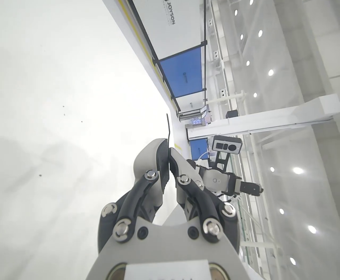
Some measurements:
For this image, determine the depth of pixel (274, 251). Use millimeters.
3633 mm

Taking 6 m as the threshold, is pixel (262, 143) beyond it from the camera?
No

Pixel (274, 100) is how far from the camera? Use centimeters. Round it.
335 cm

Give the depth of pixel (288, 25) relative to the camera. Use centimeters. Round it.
257 cm

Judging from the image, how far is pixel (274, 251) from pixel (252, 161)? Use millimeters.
2945 mm

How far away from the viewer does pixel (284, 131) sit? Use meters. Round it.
3.33 m

